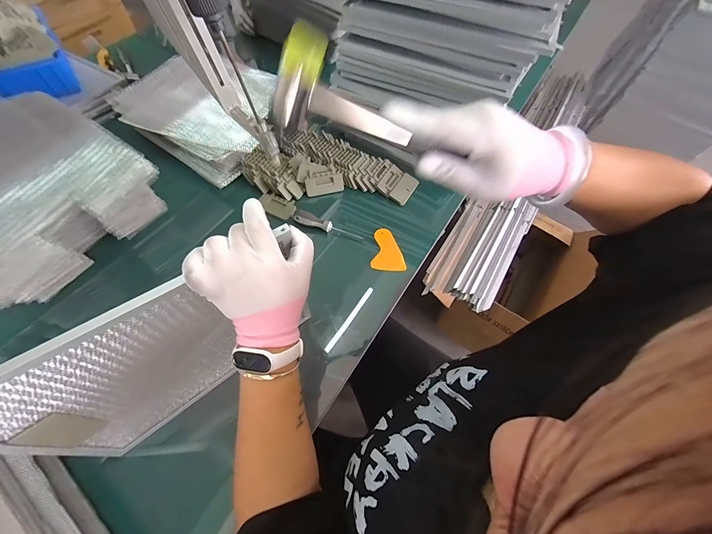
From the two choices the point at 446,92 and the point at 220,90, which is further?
the point at 446,92

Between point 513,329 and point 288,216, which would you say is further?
point 513,329

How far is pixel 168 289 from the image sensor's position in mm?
282

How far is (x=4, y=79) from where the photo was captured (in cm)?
66.2

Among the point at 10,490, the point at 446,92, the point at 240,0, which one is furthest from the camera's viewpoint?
the point at 240,0

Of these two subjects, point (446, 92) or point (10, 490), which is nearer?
point (10, 490)

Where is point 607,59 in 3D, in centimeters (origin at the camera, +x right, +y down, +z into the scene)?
(145.8, -120.4, 176.6)

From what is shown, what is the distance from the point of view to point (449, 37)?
508 mm

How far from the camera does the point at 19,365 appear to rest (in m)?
0.246

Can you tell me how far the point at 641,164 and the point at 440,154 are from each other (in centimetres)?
21.4

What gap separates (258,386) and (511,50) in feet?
2.000

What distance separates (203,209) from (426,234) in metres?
0.614

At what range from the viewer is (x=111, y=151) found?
46.6cm

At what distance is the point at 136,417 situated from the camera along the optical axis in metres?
0.418

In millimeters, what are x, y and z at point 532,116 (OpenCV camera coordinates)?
(691, -590, 1191)

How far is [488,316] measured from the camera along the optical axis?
2.958 feet

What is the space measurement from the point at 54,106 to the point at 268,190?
1.184 ft

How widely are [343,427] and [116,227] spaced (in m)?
0.865

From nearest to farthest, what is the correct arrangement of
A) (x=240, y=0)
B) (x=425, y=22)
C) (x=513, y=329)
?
(x=425, y=22), (x=513, y=329), (x=240, y=0)

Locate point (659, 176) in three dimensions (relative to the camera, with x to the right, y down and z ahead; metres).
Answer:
(0.304, -0.090, 0.304)

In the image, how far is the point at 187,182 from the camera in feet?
2.374

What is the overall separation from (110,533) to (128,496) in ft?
0.191

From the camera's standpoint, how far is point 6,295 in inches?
16.32
